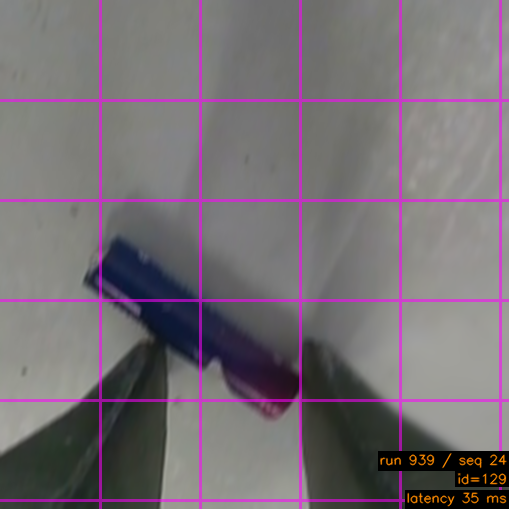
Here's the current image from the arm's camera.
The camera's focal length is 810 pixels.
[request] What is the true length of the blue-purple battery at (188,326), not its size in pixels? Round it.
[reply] 4cm
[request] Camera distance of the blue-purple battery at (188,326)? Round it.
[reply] 14cm
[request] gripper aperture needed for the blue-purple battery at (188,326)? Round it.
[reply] 1cm
